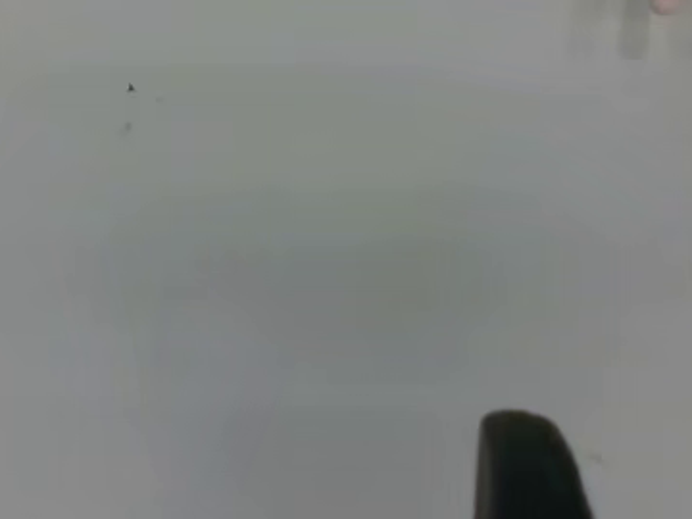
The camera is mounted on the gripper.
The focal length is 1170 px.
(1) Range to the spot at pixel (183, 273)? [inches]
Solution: Depth: 20.2 in.
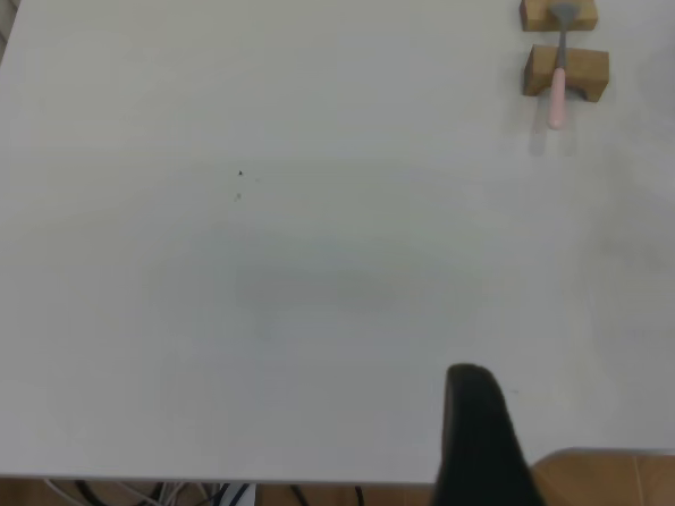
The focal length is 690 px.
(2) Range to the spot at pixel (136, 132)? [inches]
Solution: Depth: 22.9 in.
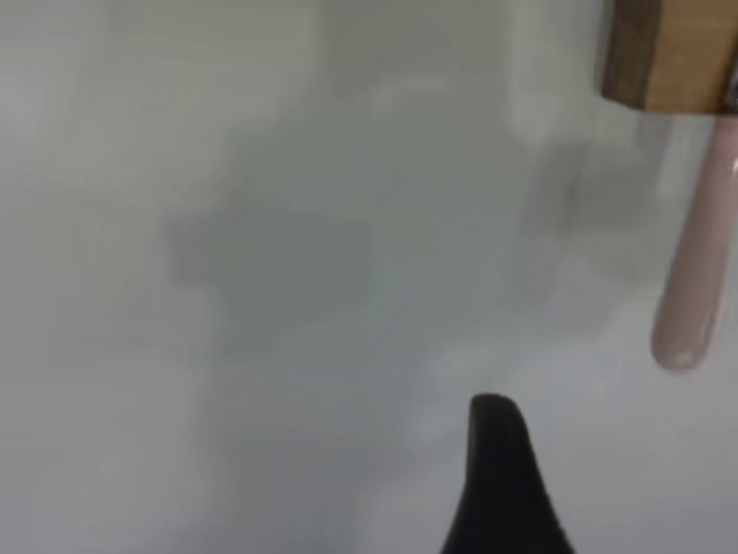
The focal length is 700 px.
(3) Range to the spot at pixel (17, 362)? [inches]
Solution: Depth: 10.1 in.
